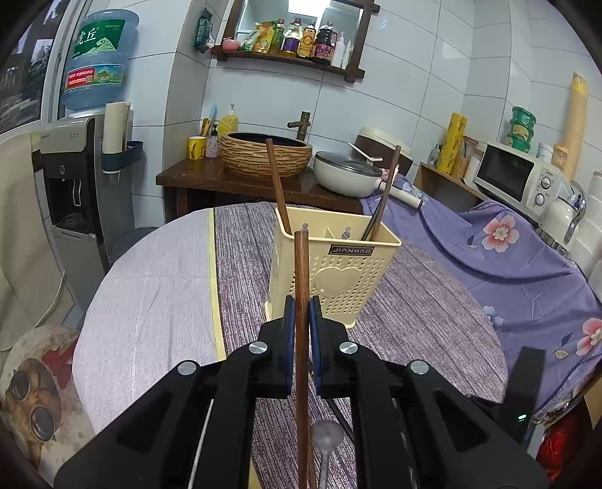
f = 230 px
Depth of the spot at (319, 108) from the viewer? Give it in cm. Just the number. 105.3
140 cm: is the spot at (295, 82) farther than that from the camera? Nope.
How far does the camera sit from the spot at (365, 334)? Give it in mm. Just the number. 323
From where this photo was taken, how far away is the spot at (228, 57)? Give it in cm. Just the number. 85.6
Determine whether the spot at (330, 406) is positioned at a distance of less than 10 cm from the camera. Nope.
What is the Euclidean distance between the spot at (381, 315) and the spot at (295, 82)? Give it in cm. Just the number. 112.5
